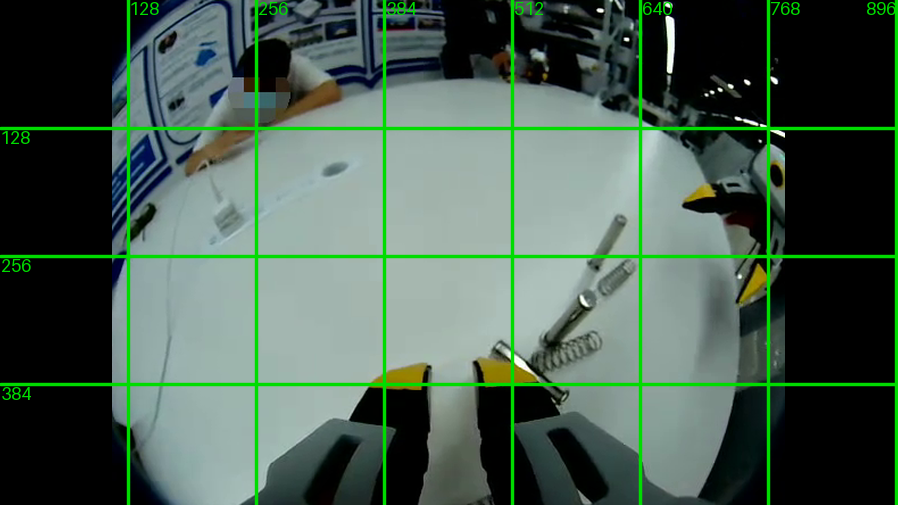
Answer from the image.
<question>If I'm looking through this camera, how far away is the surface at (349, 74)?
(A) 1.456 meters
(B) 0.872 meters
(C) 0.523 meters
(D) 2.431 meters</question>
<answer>(A) 1.456 meters</answer>
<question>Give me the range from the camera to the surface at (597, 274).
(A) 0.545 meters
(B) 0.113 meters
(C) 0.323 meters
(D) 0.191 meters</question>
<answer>(D) 0.191 meters</answer>
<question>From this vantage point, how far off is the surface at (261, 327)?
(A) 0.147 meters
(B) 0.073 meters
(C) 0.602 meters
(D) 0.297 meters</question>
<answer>(A) 0.147 meters</answer>
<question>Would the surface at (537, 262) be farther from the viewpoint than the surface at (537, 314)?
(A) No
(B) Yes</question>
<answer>(B) Yes</answer>
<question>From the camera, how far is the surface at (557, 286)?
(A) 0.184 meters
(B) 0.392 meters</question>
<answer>(A) 0.184 meters</answer>
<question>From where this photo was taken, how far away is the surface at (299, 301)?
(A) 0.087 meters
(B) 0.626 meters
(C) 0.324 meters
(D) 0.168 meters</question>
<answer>(D) 0.168 meters</answer>
